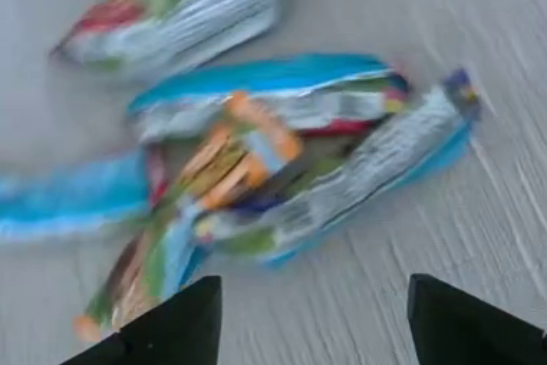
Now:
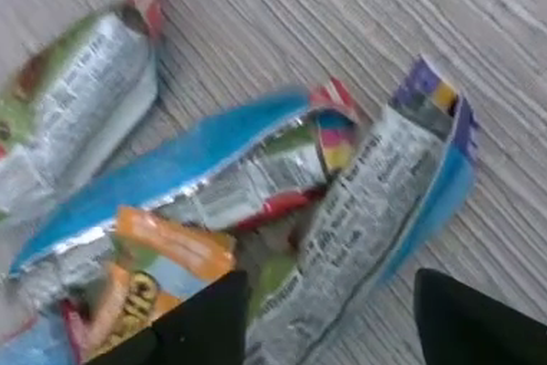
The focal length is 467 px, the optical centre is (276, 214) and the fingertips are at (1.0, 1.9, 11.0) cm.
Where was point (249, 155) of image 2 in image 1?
[333, 87]
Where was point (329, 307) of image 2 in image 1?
[361, 190]
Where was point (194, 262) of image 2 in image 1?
[275, 142]
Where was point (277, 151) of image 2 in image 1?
[354, 90]
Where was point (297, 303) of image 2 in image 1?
[339, 185]
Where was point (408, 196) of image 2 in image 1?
[432, 140]
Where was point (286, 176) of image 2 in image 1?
[355, 107]
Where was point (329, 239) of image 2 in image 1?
[375, 151]
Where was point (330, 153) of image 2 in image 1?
[390, 102]
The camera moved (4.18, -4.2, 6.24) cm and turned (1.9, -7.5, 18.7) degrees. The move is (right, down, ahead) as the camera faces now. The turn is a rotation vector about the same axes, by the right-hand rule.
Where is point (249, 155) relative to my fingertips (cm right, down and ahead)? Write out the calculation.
In image 1: (333, 87)
Lens distortion: small
Corrected for the turn = (333, 87) rotated by (-1.9, 7.5, -18.7) degrees = (352, 79)
Disparity in x = 352 - 249 = 103 px
Pixels from centre = 352 - 276 = 76 px
Depth = (focal length * move right - pixels from centre * move ahead) / disparity = (467 * 4.18 - 76 * 6.24) / 103 = (1952.06 - 474.24) / 103 = 1477.82 / 103 = 14.3 cm
Right of the camera = (x - centre x) * depth / focal length = (249 - 276) * 14.3 / 467 = -0.8 cm
Down from the camera = (y - centre y) * depth / focal length = (155 - 214) * 14.3 / 467 = -1.8 cm
Offset = (right, down, depth) - fingertips = (-0.8, -1.8, 14.3) - (1.0, 1.9, 11.0) = (-1.8, -3.7, 3.3) cm
Between the fingers? no
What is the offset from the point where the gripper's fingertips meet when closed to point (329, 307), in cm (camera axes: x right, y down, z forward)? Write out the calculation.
In image 1: (361, 190)
Lens distortion: small
Corrected for the turn = (361, 190) rotated by (-1.9, 7.5, -18.7) degrees = (415, 168)
Disparity in y = 168 - 307 = -139 px
Pixels from centre = 168 - 214 = -46 px
Depth = (focal length * move down - pixels from centre * move ahead) / disparity = (467 * (-4.2) - (-46) * 6.24) / (-139) = (-1961.4 - (-287.04)) / (-139) = -1674.36 / (-139) = 12.0 cm
Right of the camera = (x - centre x) * depth / focal length = (329 - 276) * 12.0 / 467 = 1.4 cm
Down from the camera = (y - centre y) * depth / focal length = (307 - 214) * 12.0 / 467 = 2.4 cm
Offset = (right, down, depth) - fingertips = (1.4, 2.4, 12.0) - (1.0, 1.9, 11.0) = (0.4, 0.5, 1.0) cm
Between the fingers? maybe
